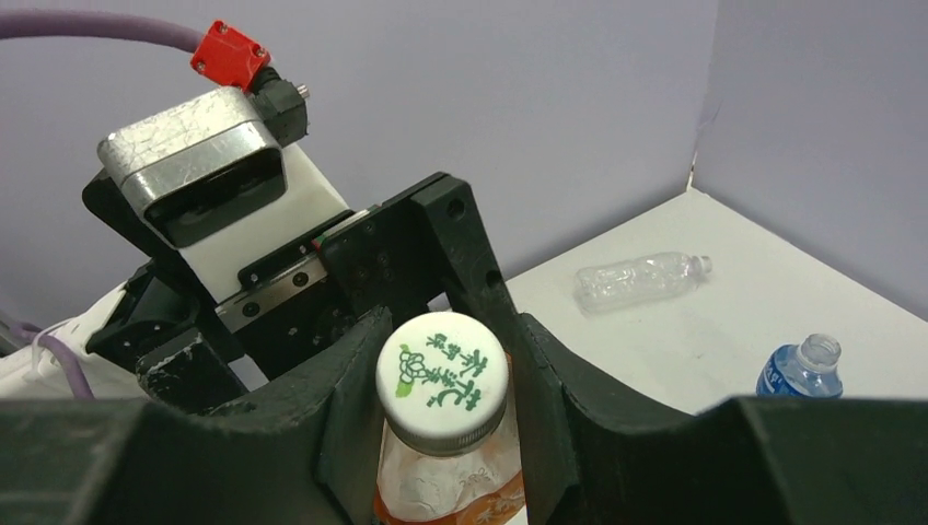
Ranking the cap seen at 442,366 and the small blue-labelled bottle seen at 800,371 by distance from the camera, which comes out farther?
small blue-labelled bottle
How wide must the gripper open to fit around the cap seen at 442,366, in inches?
1.1
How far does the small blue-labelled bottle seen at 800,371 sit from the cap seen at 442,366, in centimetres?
46.8
